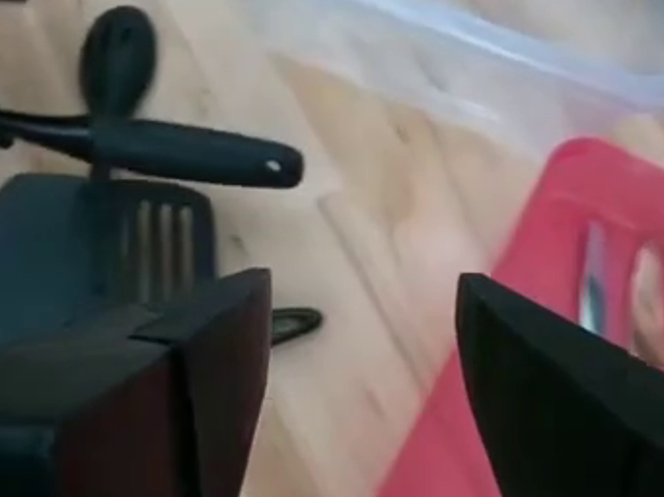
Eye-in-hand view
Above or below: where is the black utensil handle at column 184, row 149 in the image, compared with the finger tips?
above
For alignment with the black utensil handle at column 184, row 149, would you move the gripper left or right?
left
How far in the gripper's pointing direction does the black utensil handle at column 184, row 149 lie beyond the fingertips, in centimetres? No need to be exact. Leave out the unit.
20
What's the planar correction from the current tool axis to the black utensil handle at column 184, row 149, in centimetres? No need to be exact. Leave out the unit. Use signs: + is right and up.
-7, -3
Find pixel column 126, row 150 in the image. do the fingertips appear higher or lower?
lower
